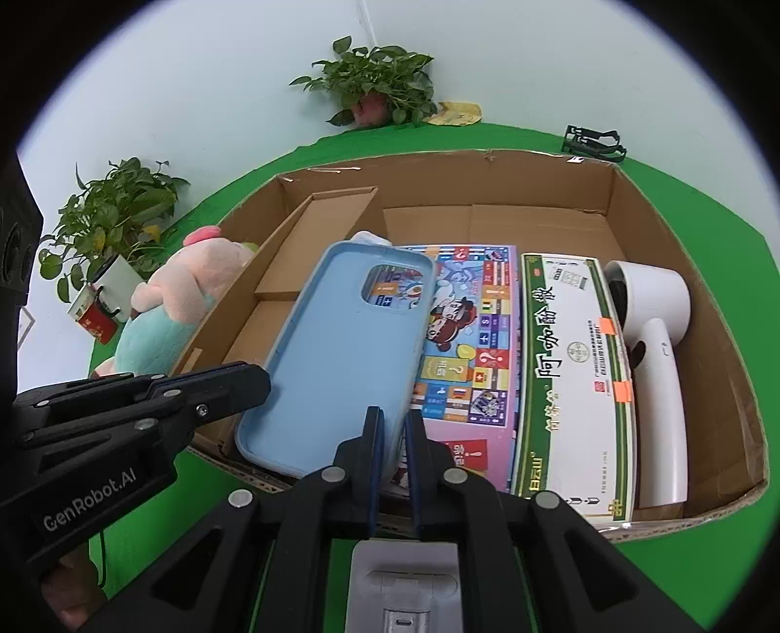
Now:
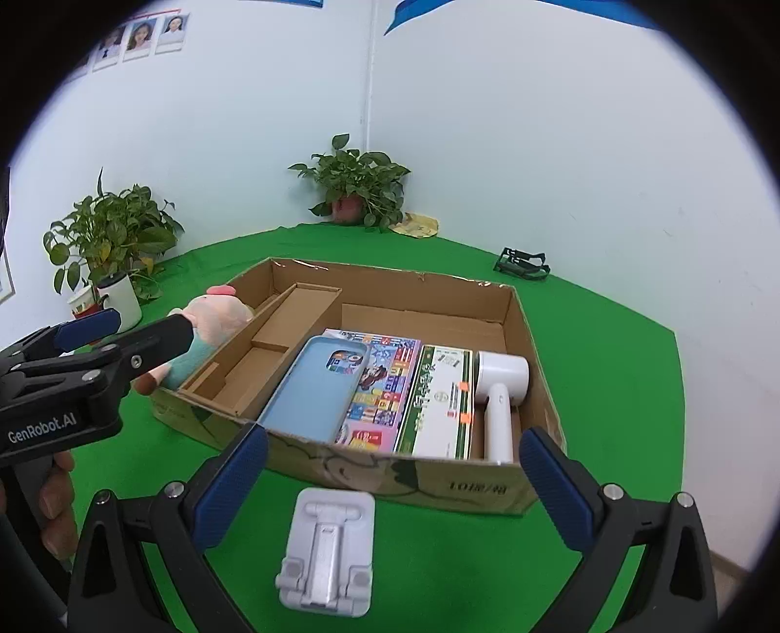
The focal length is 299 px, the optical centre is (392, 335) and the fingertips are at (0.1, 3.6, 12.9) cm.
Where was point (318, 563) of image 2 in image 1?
out of view
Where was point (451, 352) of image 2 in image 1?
[569, 262]
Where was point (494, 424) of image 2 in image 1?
[661, 397]
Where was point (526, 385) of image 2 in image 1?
[687, 318]
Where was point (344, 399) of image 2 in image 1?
[408, 369]
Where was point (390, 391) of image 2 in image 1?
[489, 348]
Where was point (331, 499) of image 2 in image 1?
[406, 561]
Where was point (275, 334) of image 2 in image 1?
[286, 274]
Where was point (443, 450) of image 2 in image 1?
[598, 468]
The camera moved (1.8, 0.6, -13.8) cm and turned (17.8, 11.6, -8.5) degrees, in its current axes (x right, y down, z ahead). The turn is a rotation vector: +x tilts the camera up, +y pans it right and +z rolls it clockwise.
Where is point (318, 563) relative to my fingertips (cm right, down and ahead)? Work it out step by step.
Match in image 1: out of view, so can't triangulate
Depth ≈ 15.7 cm
Right of the camera ≈ -5.2 cm
Down from the camera ≈ 15.8 cm
From the fingertips = (right, down, depth) - fingertips = (-5.2, 15.8, 15.7) - (0.1, 3.6, 12.9) = (-5.3, 12.2, 2.8) cm
Would the fingertips close on that exact spot? no
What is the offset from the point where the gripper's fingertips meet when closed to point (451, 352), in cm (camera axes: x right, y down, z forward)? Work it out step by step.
Match in image 1: (569, 262)
Lens distortion: too large to triangulate
Depth ≈ 34.3 cm
Right of the camera = (x - centre x) * depth / focal length = (451 - 392) * 34.3 / 299 = 6.8 cm
Down from the camera = (y - centre y) * depth / focal length = (352 - 335) * 34.3 / 299 = 2.0 cm
From the fingertips = (right, down, depth) - fingertips = (6.8, 2.0, 34.3) - (0.1, 3.6, 12.9) = (6.7, -1.6, 21.4) cm
Would the fingertips close on that exact spot? no
